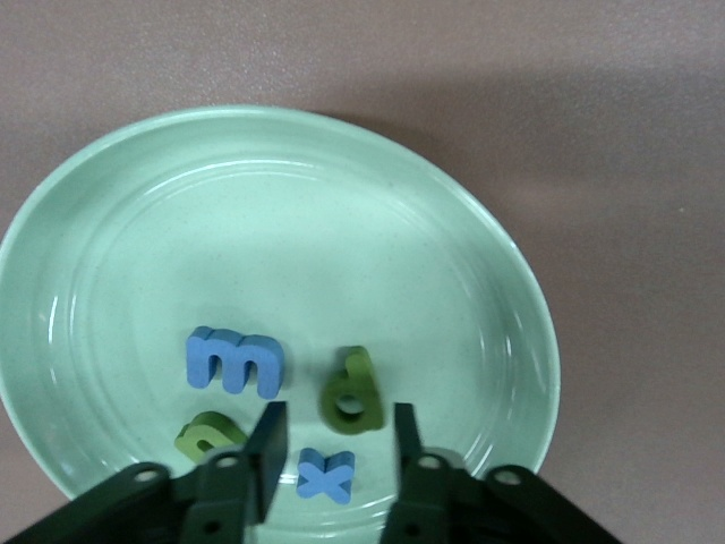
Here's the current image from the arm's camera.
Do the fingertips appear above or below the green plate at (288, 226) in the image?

below

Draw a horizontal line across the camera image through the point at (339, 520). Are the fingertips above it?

yes

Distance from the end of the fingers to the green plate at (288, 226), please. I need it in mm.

82 mm

